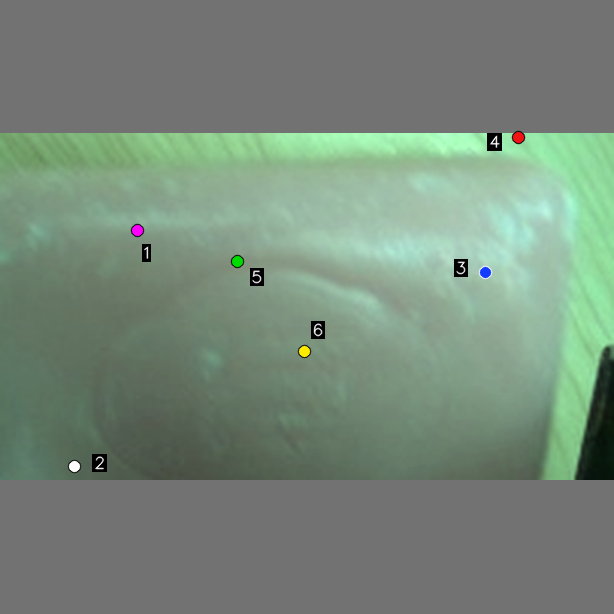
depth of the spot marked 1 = 7.0 cm
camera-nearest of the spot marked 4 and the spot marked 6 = The spot marked 6
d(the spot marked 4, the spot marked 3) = 4.3 cm
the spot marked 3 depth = 7.5 cm
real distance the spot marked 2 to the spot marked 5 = 3.2 cm
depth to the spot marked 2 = 7.5 cm
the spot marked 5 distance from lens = 7.2 cm
